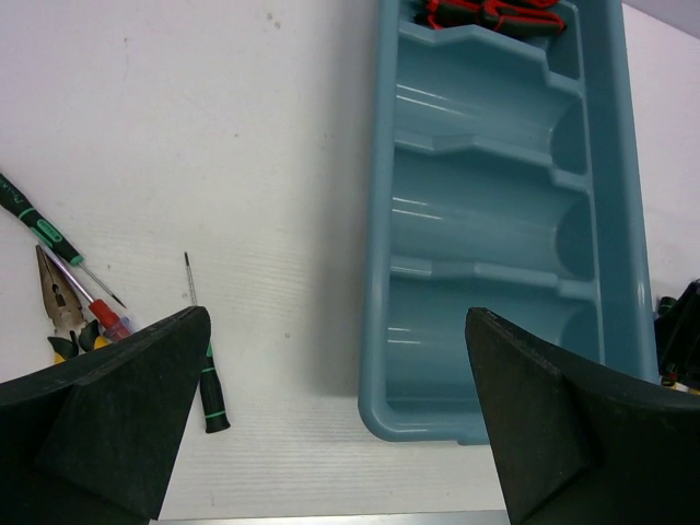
1. the depth at pixel column 433, row 197? Give it in cm. Answer in a sentence.
Pixel column 433, row 197 lies at roughly 43.2 centimeters from the camera.
2. Would you say pixel column 578, row 82 or pixel column 389, row 360 is farther from the camera? Answer in a sentence.
Between pixel column 578, row 82 and pixel column 389, row 360, the greater distance from the camera belongs to pixel column 578, row 82.
3. Looking at this photo, what's the depth of pixel column 536, row 504? Give it in cm. Answer in a sentence.
The estimated depth of pixel column 536, row 504 from the camera is 9.4 centimeters.
4. What distance is there between pixel column 433, row 197 and pixel column 578, row 82? Give it in cm. Answer in a sentence.
The vector from pixel column 433, row 197 to pixel column 578, row 82 has a length of 23.0 centimeters.
5. What's the distance between pixel column 164, row 90 and pixel column 389, row 360? Give it in cm. Answer in a sentence.
The real-world distance between pixel column 164, row 90 and pixel column 389, row 360 is approximately 31.3 centimeters.
